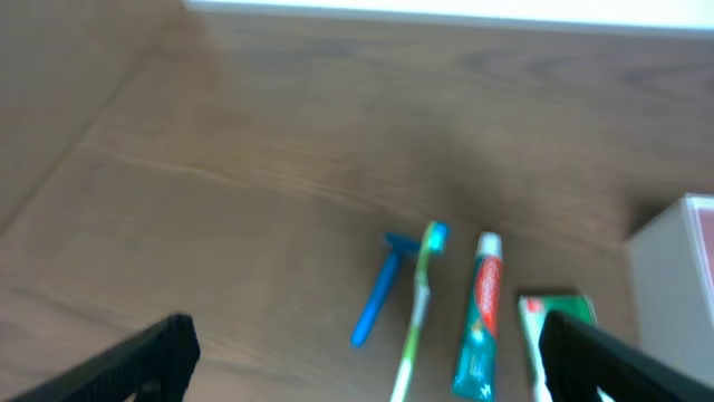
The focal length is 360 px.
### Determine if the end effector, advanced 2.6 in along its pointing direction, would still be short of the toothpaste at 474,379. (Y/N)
Y.

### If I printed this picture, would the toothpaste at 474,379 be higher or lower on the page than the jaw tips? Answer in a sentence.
In the picture, the toothpaste at 474,379 appears lower than the jaw tips.

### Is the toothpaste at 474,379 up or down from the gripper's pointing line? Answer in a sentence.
To aim directly at the toothpaste at 474,379, the end effector must shift, in its own frame, down.

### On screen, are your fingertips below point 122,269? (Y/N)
Y.

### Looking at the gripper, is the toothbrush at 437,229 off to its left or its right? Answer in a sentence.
From the hand's current position, the toothbrush at 437,229 is to the right.

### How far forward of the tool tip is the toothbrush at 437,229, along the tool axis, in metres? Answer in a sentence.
The approach depth from the fingertips to the toothbrush at 437,229 is about 0.250 m.

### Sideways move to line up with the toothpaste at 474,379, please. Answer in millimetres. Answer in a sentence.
Seen from the wrist camera, the toothpaste at 474,379 is offset from the fingertips by 96 mm to the right.

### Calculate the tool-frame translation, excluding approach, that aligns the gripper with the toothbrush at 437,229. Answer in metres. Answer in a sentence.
To line the gripper up with the toothbrush at 437,229 in its own frame, it should move 0.080 m to the right and 0.116 m down.

